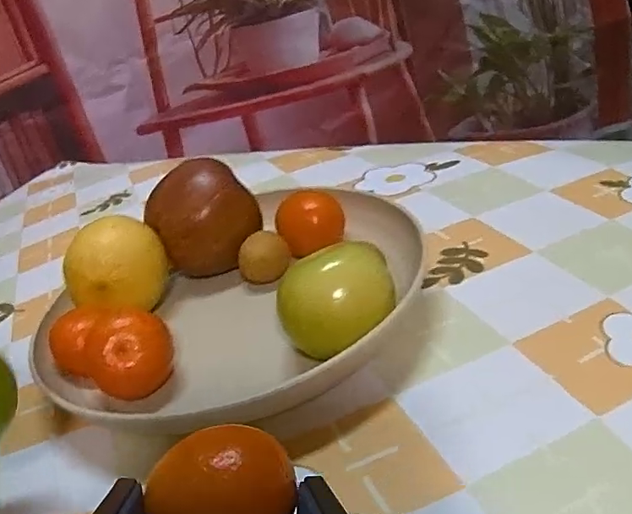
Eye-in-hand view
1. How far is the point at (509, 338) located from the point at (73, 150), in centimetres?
80.1 cm.
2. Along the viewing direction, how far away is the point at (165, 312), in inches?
12.7 in.
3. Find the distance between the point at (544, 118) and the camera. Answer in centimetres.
113.1 cm.
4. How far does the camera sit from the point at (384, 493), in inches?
7.6 in.
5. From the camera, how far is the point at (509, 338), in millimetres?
251 mm.
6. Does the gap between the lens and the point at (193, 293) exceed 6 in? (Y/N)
Y.
